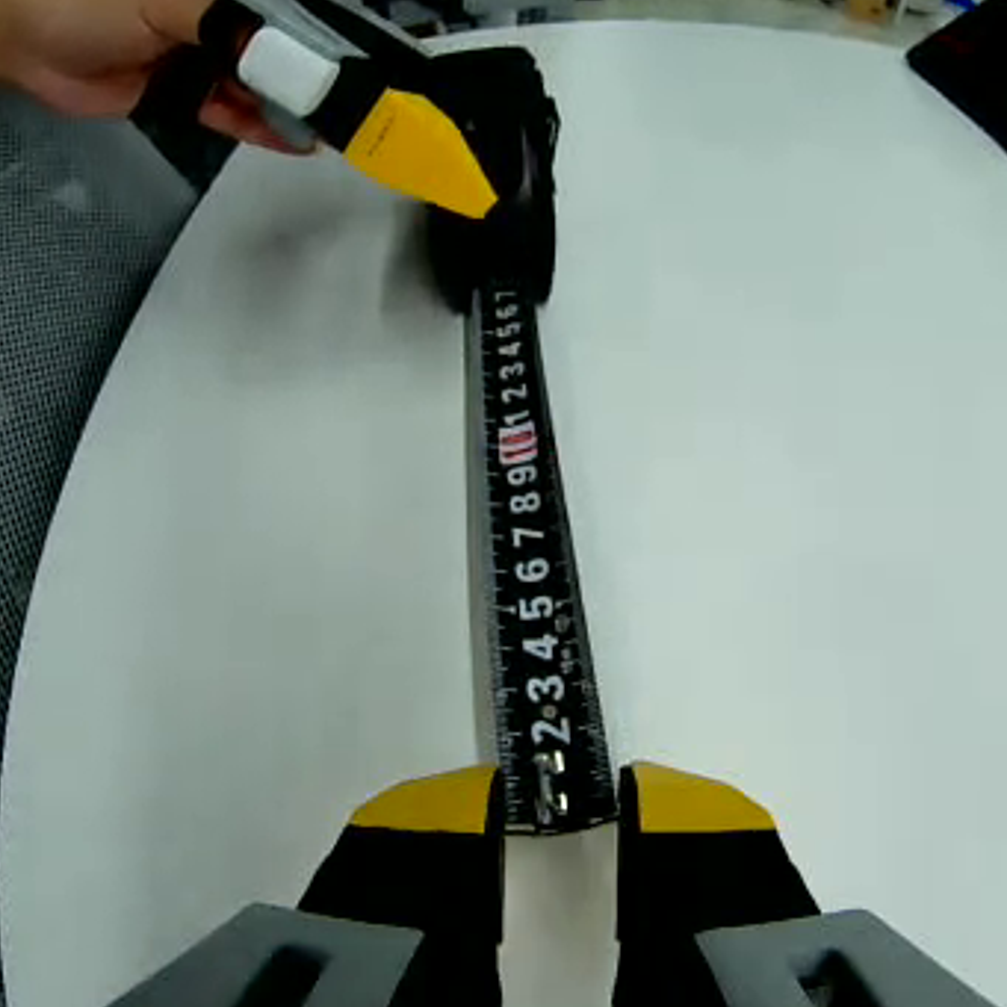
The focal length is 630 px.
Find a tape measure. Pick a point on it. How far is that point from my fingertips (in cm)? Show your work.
Where the fingertips would meet: pixel (584, 739), depth ≈ 12.5 cm
Tape measure: pixel (544, 701), depth ≈ 12.2 cm
Forward = object depth - fingertip depth = 12.2 - 12.5 = -0.3 cm
Right of the fingertips ≈ -0.8 cm
Down from the fingertips ≈ -1.1 cm
Total distance = sqrt(forward^2 + right^2 + down^2) = sqrt((-0.3)^2 + (-0.8)^2 + (-1.1)^2) = 1.4 cm
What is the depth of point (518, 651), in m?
0.13
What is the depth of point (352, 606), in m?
0.16
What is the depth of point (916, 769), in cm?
12.9
